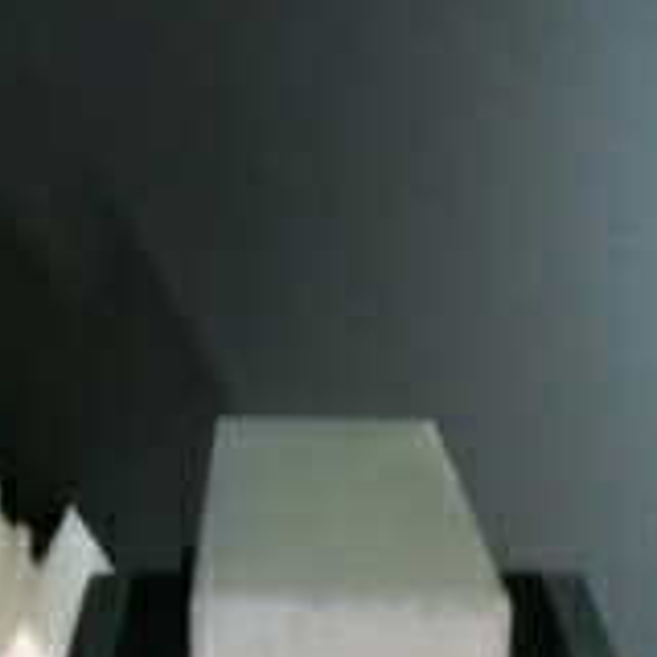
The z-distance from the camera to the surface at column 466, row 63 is 0.151 metres.
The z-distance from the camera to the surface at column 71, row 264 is 0.152 metres.
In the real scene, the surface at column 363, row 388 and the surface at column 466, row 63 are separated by 0.050 metres, point to point.
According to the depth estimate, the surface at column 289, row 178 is 0.152 metres from the camera.
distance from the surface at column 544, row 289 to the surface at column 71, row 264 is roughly 0.114 metres
